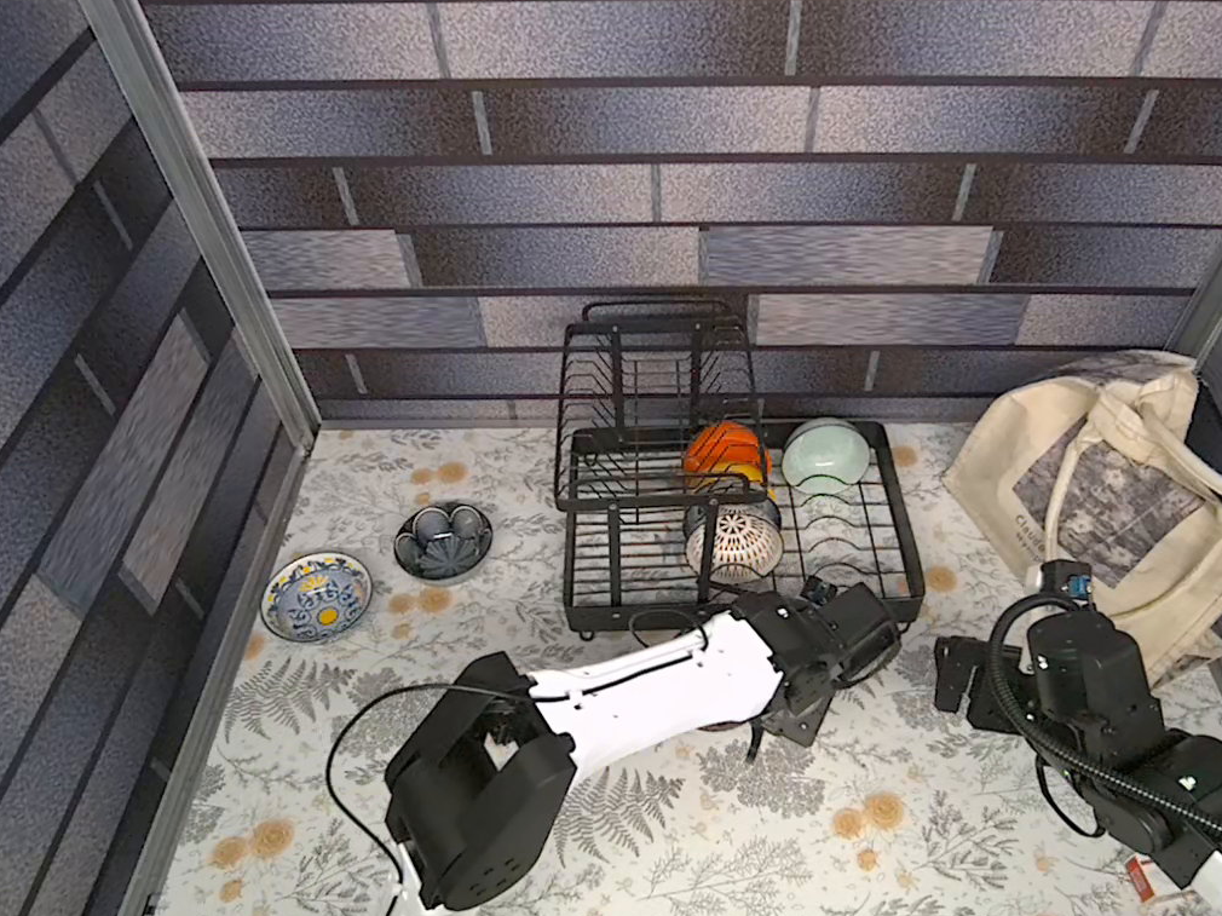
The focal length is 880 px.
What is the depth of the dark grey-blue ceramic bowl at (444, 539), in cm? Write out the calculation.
True size ≈ 11.4 cm
Endpoints: (397, 539), (491, 539)
Apparent size = 491 - 397 = 94 px
Distance = focal length · true size / apparent size = 880 · 11.4 / 94 = 106.7 cm
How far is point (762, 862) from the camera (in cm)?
86.2
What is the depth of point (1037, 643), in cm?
60.1
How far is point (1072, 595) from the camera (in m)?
0.677
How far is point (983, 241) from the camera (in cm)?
106.3
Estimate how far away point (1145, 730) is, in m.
0.582
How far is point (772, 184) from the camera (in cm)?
100.8
